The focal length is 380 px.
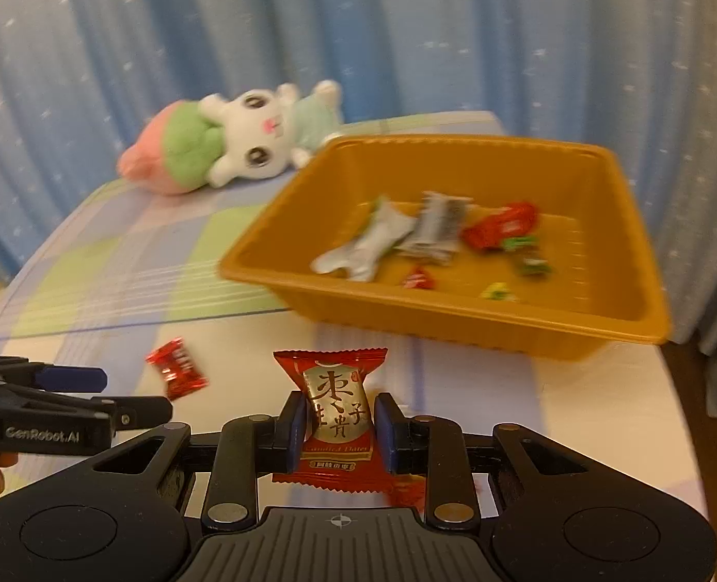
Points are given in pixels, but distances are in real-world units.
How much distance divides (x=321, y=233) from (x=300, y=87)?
0.420 meters

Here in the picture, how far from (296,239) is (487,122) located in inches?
15.47

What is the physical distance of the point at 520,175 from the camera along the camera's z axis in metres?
0.318

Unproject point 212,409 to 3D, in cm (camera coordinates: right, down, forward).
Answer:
(-10.2, 8.2, 24.8)

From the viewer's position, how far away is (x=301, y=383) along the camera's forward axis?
0.142 meters

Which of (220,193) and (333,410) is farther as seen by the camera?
(220,193)

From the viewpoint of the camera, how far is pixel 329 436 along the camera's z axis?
0.434 ft

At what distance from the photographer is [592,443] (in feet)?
0.593

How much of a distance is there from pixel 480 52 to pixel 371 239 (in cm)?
46.7

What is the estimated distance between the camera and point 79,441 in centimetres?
12.4

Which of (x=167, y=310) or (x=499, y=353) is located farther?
(x=167, y=310)

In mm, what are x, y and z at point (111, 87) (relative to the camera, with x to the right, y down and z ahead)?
(-501, -431, 596)

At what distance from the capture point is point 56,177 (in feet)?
2.424

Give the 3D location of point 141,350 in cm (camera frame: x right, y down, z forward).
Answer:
(-19.3, 5.2, 30.2)

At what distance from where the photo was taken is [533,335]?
20.4cm

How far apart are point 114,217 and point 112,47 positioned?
0.376 meters

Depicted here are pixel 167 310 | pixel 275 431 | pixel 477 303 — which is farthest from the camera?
pixel 167 310

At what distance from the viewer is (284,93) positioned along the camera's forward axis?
459 mm

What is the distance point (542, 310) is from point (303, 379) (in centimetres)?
11.8

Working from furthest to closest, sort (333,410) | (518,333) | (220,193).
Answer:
1. (220,193)
2. (518,333)
3. (333,410)

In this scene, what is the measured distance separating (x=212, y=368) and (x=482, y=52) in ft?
2.037

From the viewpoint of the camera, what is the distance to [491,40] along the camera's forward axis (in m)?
0.562

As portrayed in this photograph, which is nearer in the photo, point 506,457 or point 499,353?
point 506,457
